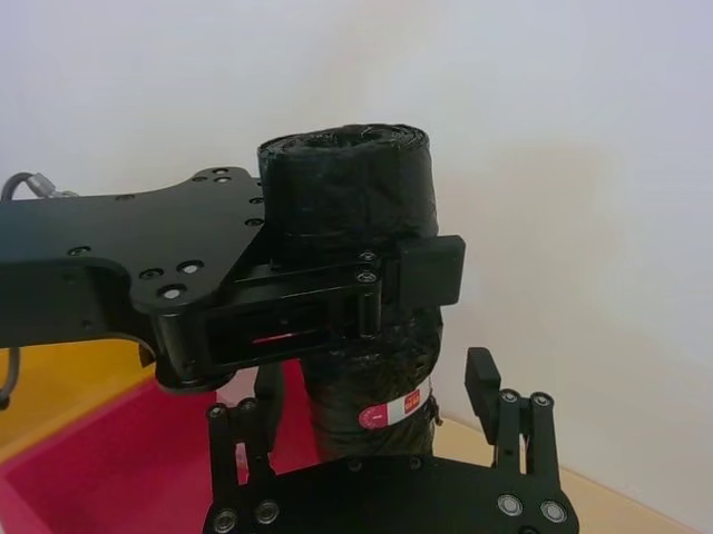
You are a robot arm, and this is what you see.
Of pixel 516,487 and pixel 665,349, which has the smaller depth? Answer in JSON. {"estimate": "pixel 516,487"}
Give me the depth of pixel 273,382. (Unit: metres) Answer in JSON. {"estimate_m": 0.156}
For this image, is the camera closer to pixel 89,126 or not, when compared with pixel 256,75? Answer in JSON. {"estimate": false}
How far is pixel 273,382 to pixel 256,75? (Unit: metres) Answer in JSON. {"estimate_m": 0.292}
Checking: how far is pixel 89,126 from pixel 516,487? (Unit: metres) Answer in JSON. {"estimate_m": 0.591}
